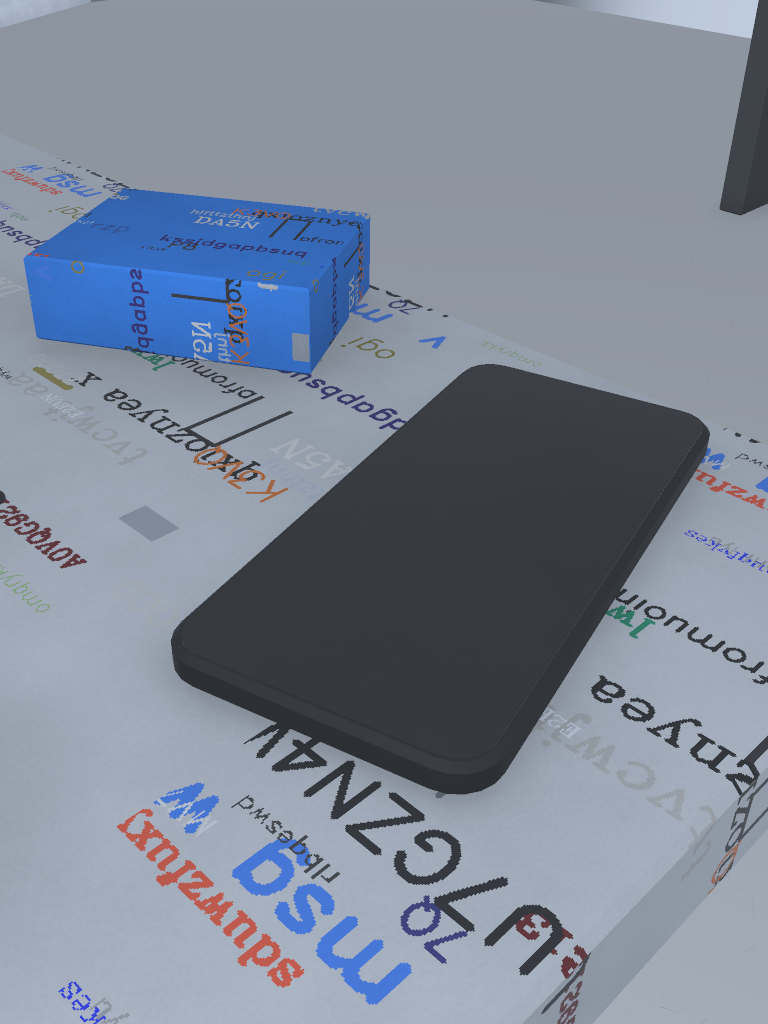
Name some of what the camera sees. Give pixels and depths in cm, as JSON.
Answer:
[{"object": "box", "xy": [202, 279], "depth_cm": 32.0}]

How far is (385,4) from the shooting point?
5057mm

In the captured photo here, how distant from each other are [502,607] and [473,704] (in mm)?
29

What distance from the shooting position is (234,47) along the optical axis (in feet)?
13.932

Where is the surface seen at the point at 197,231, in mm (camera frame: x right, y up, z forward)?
(-58, 88, 350)

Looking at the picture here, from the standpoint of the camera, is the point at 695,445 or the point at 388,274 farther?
the point at 388,274

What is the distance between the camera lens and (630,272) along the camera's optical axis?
2.427m

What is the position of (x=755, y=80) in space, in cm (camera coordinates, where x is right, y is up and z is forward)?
(86.1, 100.0, 258.8)

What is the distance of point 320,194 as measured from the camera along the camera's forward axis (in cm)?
282.6

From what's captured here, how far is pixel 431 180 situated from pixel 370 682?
287.8 centimetres

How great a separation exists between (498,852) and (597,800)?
0.022 m

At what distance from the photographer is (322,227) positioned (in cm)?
35.5

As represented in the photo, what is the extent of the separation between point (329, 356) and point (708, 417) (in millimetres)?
1655

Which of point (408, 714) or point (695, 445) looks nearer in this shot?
point (408, 714)

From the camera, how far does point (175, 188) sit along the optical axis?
9.333 feet

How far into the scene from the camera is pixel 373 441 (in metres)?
0.297

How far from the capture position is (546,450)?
0.279 meters

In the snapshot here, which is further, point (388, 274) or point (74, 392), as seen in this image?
point (388, 274)
